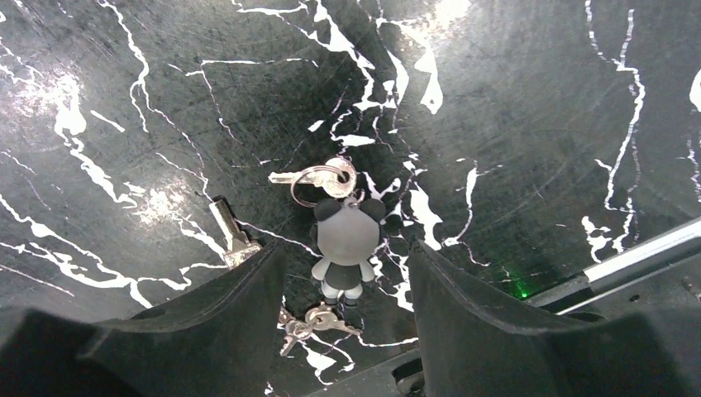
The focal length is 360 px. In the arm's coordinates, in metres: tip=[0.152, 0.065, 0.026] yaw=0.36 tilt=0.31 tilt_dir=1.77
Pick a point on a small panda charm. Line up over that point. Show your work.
Small panda charm: pixel (349, 218)
Where the gripper would land: (346, 246)
Gap right in the picture ≈ 0.001 m
Gap up in the picture ≈ 0.011 m
Picture right, in the arm's axes = (cos(yaw), sin(yaw)) = (cos(0.36), sin(0.36)) = (0.936, 0.352)
Picture up, in the arm's axes = (-sin(yaw), cos(yaw)) = (-0.352, 0.936)
Move = gap right * picture right + gap up * picture up = 0.001 * (0.936, 0.352) + 0.011 * (-0.352, 0.936) = (-0.003, 0.011) m
New position = tip + move = (0.152, 0.065) + (-0.003, 0.011) = (0.149, 0.076) m
Distance to move = sqrt((-0.003)^2 + 0.011^2) = 0.011 m
Already lined up (within 0.02 m)? 0.011 < 0.02, so yes
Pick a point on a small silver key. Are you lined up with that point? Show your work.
Small silver key: pixel (322, 178)
Where the gripper would land: (346, 246)
Gap right in the picture ≈ -0.009 m
Gap up in the picture ≈ 0.027 m
Picture right, in the arm's axes = (cos(yaw), sin(yaw)) = (cos(0.36), sin(0.36)) = (0.936, 0.352)
Picture up, in the arm's axes = (-sin(yaw), cos(yaw)) = (-0.352, 0.936)
Move = gap right * picture right + gap up * picture up = -0.009 * (0.936, 0.352) + 0.027 * (-0.352, 0.936) = (-0.018, 0.022) m
New position = tip + move = (0.152, 0.065) + (-0.018, 0.022) = (0.134, 0.087) m
Distance to move = sqrt((-0.018)^2 + 0.022^2) = 0.028 m
Lined up (within 0.02 m)? 0.028 >= 0.02, so no
